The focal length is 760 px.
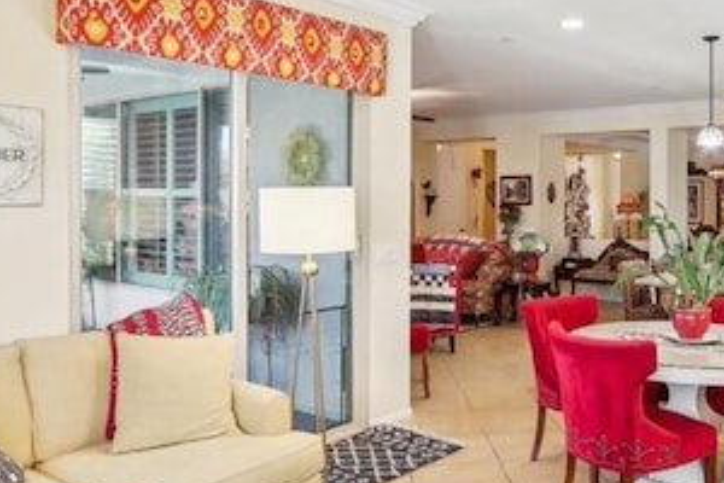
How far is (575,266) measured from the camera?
10.4m

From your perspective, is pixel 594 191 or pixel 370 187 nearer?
pixel 370 187

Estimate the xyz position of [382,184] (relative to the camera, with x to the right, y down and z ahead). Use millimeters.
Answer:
(148, -361, 4784)

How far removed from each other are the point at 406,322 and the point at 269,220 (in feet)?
5.90

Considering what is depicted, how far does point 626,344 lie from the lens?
2.90 m

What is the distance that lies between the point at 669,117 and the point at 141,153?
699 cm

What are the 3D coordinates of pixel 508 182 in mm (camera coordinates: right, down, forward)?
(2069, -835, 10419)

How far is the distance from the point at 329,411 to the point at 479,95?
16.5 ft

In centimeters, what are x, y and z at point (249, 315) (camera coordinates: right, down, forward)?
(-58, 39, 427)

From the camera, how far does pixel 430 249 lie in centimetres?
861

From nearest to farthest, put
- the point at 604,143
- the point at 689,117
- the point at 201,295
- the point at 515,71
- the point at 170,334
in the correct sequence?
the point at 170,334 < the point at 201,295 < the point at 515,71 < the point at 689,117 < the point at 604,143

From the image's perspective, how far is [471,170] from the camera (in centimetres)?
1307

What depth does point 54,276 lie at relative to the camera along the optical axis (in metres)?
3.43

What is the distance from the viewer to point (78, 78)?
347 centimetres

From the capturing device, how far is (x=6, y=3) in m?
3.25

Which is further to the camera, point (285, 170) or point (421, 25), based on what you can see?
point (421, 25)

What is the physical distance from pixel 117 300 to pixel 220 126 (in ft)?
3.33

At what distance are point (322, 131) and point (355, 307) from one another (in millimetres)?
1105

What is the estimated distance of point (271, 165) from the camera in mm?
4355

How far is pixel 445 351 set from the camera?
731 cm

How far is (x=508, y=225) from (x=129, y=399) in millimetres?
7916

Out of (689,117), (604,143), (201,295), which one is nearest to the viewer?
(201,295)

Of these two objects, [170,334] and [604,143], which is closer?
[170,334]
